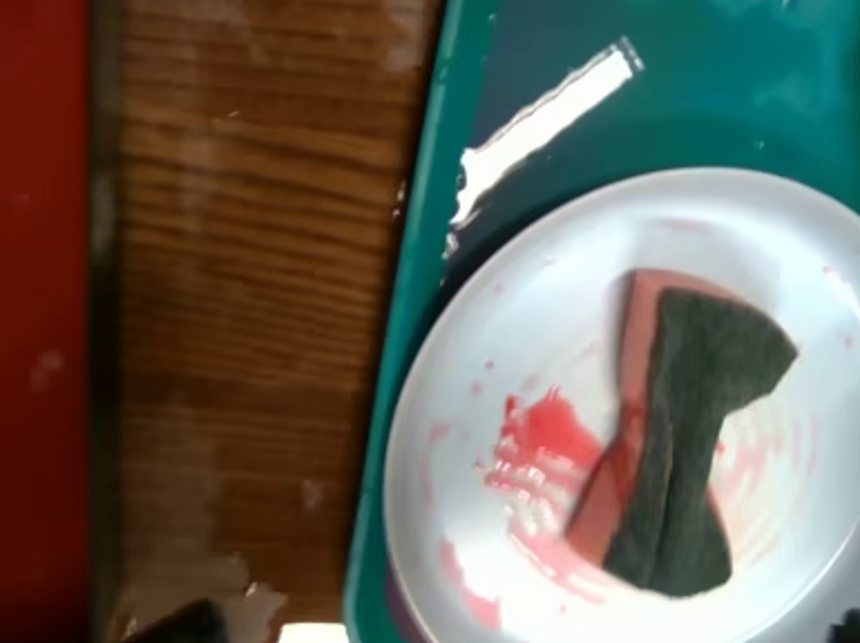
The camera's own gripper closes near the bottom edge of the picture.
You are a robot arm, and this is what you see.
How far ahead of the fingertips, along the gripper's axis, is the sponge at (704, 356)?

Around 128 mm forward.

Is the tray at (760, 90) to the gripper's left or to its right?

Right, that's it.

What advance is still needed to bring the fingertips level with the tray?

Something like 166 mm.

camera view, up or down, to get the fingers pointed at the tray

It's up.

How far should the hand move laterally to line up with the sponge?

It comes to 52 mm to the right.

